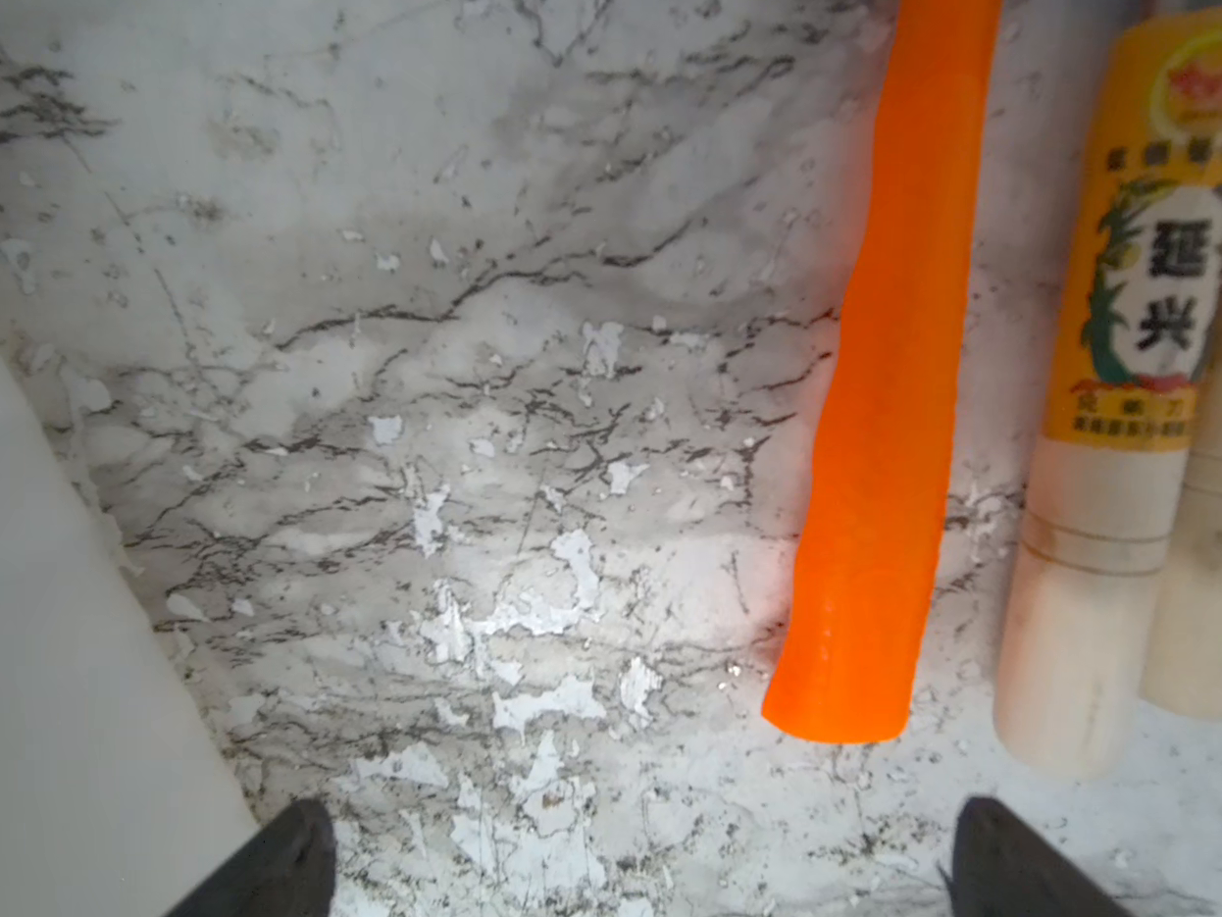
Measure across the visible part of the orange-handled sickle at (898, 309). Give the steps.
Real size ≈ 2.1 cm
Edge pixels: (844, 299), (963, 321)
Size in pixels = √((963 - 844)² + (321 - 299)²) = 121 px
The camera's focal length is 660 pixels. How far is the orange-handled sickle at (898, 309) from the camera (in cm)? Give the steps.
Distance from the camera = focal length · real size / size in pixels = 660 · 2.1 / 121 = 11.5 cm
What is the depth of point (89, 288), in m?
0.131
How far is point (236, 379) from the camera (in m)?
0.136
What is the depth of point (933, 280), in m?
0.115
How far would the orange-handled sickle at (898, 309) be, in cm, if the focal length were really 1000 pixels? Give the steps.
Distance from the camera = focal length · real size / size in pixels = 1000 · 2.1 / 121 = 17.4 cm
